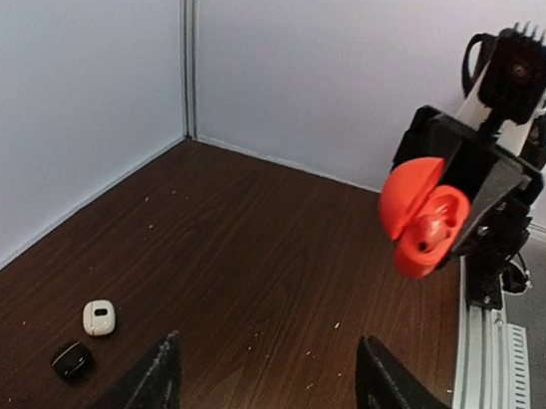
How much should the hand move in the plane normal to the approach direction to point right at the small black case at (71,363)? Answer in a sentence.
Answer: To line the gripper up with the small black case at (71,363) in its own frame, it should move 0.238 m left and 0.248 m down.
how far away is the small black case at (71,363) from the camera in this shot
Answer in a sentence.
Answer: The distance from the camera to the small black case at (71,363) comes out to 0.321 m.
